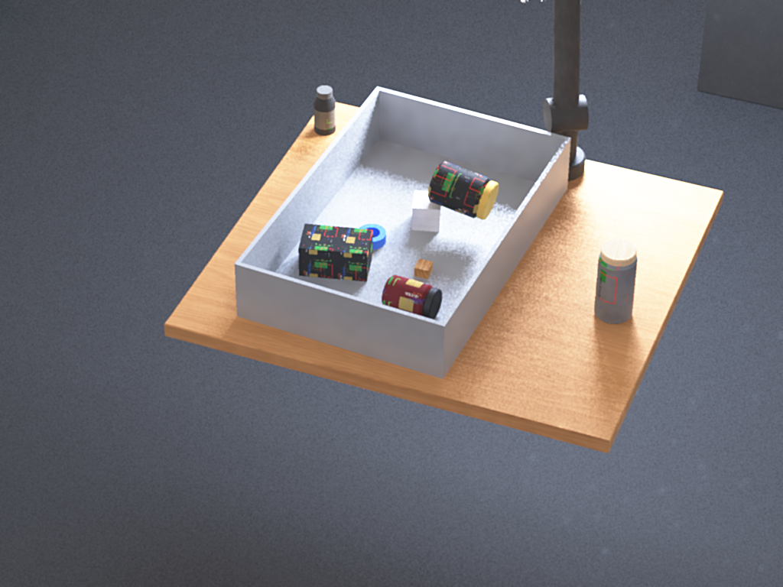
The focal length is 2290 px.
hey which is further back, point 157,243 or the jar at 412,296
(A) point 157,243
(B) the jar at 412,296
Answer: A
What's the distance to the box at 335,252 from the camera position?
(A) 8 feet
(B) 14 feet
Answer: B
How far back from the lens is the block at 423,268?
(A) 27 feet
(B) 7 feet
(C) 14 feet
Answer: C
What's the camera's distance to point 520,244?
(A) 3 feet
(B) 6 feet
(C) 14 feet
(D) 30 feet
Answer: C
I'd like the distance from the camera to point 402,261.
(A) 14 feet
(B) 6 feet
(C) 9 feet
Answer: A
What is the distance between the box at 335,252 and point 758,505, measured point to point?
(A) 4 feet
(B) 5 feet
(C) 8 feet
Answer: A
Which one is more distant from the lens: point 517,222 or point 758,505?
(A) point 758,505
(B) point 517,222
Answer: A
